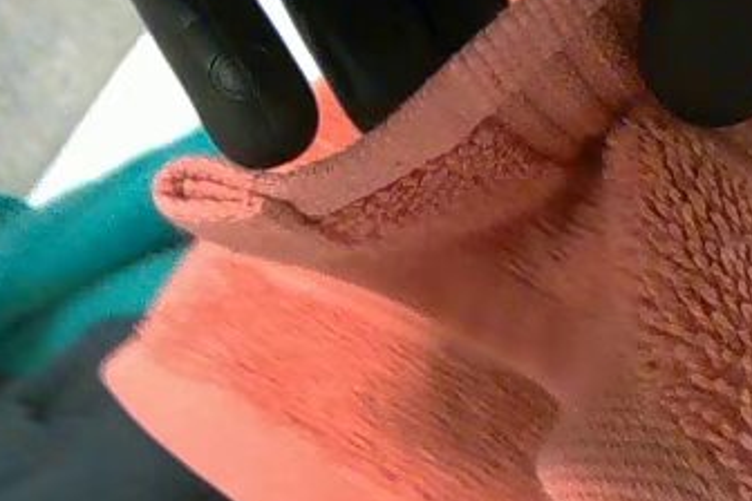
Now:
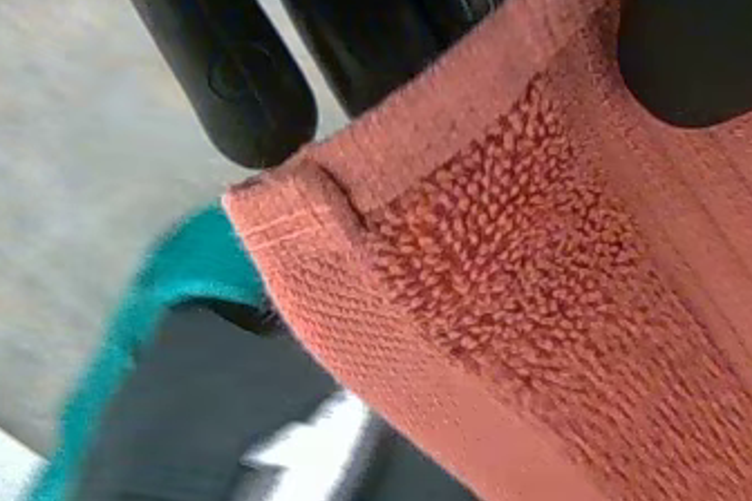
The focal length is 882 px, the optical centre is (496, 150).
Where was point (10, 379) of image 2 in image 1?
out of view
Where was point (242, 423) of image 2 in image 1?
out of view
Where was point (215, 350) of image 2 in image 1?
out of view
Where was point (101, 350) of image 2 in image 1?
out of view
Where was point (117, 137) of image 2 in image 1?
out of view
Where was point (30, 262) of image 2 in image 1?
out of view
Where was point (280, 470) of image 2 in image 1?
out of view
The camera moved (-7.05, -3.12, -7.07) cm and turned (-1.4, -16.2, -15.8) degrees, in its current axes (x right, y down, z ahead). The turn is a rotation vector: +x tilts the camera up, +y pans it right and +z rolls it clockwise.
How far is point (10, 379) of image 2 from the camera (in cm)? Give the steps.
Same point in image 1: out of view, so can't triangulate
Depth by eye ≈ 62.1 cm
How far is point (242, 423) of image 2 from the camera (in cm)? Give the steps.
Same point in image 1: out of view, so can't triangulate
Depth by eye ≈ 29.7 cm
